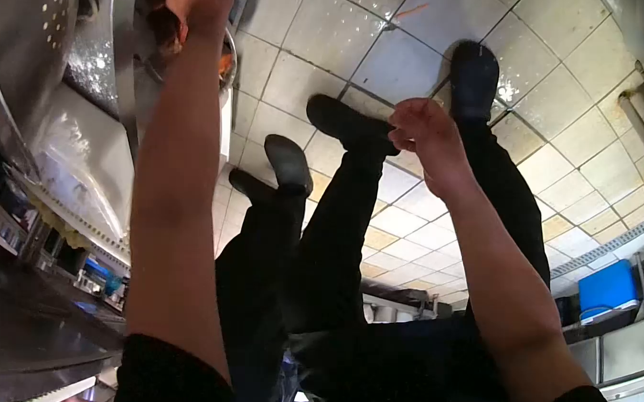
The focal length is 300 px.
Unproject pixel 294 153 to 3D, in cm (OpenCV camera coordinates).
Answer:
(-9.5, -16.5, 101.3)

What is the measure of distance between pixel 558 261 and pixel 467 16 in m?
1.476

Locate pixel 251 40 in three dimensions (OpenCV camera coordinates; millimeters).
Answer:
(-197, -416, 682)

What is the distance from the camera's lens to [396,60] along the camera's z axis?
0.641 metres

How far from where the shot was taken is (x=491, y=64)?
0.556 m

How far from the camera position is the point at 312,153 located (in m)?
1.003

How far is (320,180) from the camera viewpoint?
110.1cm

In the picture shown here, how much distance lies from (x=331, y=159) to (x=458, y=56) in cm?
55.0

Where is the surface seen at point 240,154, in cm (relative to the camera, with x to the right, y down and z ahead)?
(-31.8, -17.5, 110.8)

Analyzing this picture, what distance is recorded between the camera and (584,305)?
49.82 inches

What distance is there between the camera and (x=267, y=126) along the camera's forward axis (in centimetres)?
93.4

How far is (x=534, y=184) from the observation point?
0.863m

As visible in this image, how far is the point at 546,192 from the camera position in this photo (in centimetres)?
87.2

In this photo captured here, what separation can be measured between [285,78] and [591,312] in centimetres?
220.1

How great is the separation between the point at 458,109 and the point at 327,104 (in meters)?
0.360

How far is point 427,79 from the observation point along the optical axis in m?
0.663

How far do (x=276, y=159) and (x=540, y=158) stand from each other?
35.76 inches

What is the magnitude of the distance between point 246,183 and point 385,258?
0.856 meters
